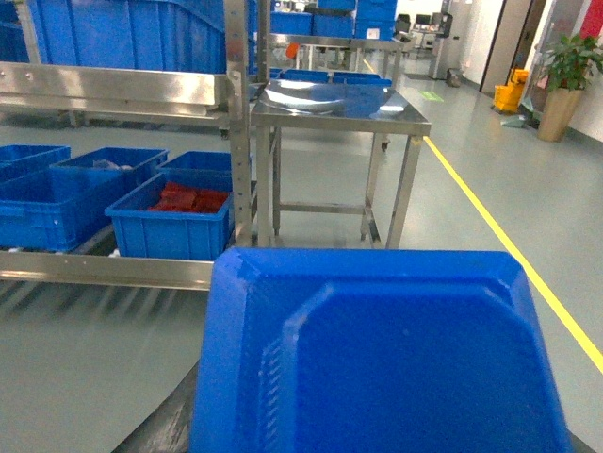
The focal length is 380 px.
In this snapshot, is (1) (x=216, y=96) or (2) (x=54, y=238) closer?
(1) (x=216, y=96)

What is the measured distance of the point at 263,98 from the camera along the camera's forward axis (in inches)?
51.47

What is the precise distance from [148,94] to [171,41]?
132mm

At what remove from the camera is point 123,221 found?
1.152 meters

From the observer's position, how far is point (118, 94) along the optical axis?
903 mm

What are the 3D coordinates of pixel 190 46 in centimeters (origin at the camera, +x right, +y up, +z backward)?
(-30.6, 48.6, -97.2)

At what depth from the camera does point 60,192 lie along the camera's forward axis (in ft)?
5.116

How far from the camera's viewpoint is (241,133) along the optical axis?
3.588 ft

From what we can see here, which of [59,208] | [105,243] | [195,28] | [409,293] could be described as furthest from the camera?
[105,243]

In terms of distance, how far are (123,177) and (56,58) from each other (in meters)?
0.675

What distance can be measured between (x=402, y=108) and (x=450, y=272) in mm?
1360

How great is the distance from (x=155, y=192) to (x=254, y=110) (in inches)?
22.52

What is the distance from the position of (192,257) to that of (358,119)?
2.189 ft

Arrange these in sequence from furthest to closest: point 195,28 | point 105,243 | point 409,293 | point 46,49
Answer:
point 105,243
point 195,28
point 46,49
point 409,293

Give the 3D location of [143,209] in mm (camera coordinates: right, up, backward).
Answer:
(-592, 97, -1352)

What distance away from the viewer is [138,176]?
164.1 cm

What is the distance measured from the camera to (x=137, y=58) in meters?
0.881

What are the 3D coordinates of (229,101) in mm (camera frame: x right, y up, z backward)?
(-221, 368, -1037)

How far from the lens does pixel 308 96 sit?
1398 mm

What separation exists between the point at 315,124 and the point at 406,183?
360 millimetres

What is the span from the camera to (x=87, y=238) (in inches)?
50.92

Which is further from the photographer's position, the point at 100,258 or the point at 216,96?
the point at 100,258
